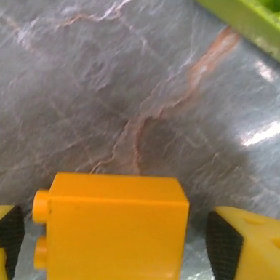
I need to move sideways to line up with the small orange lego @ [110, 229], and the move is 1 millimeter left.
